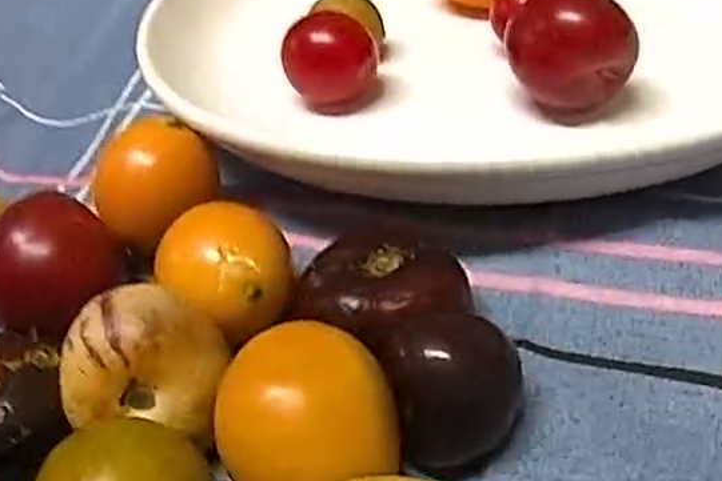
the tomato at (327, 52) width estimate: 1 inch
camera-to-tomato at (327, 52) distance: 9 inches
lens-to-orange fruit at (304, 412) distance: 6 inches
